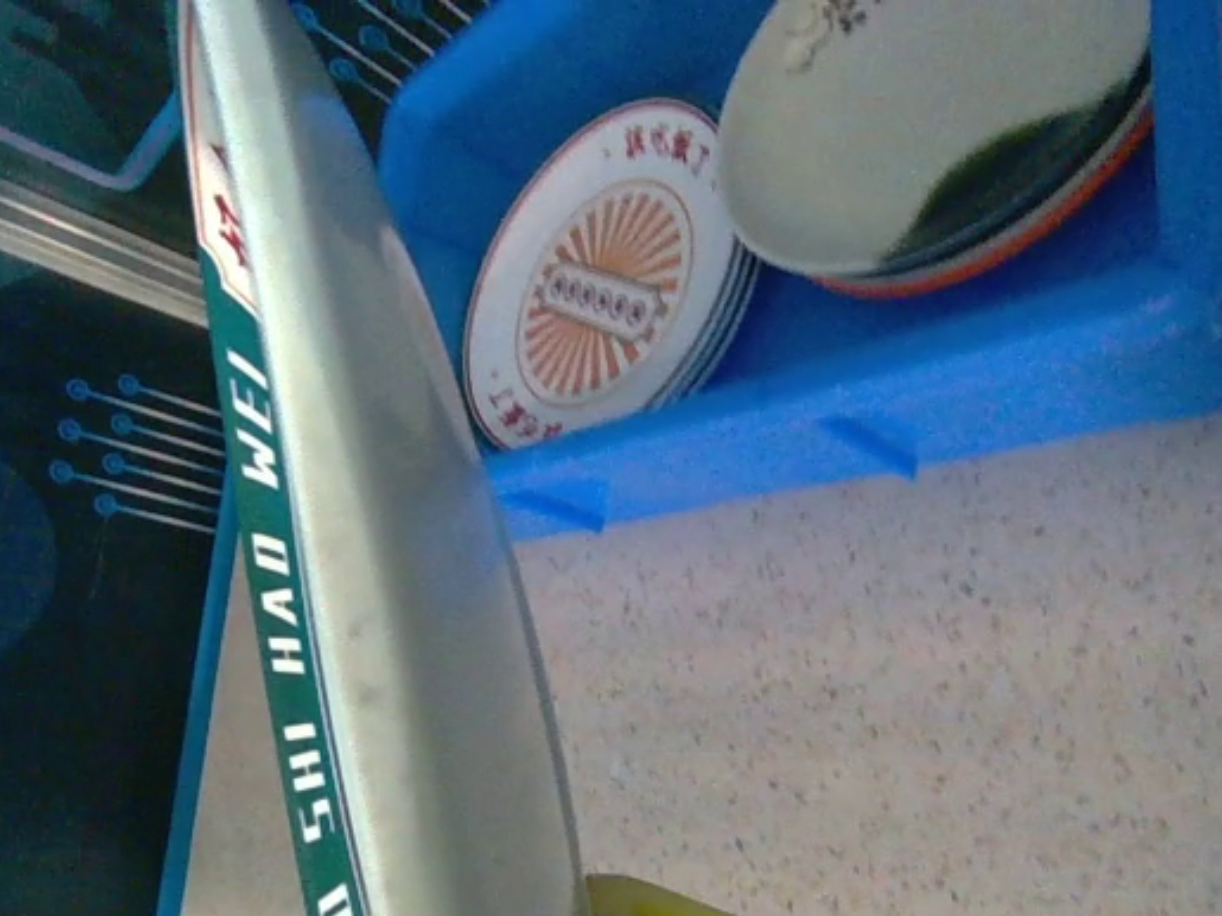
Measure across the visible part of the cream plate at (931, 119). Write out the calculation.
Physical size ≈ 14.8 cm
Edges: (717, 148), (1133, 148)
Apparent size = 1133 − 717 = 416 px
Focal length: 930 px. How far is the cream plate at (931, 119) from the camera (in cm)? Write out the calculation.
Distance = focal length × physical size / apparent size = 930 × 14.8 / 416 = 33.1 cm
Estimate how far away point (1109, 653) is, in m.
0.27
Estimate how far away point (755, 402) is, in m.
0.26
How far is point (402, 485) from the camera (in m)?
0.06
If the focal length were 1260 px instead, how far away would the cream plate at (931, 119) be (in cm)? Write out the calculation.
Distance = focal length × physical size / apparent size = 1260 × 14.8 / 416 = 44.8 cm
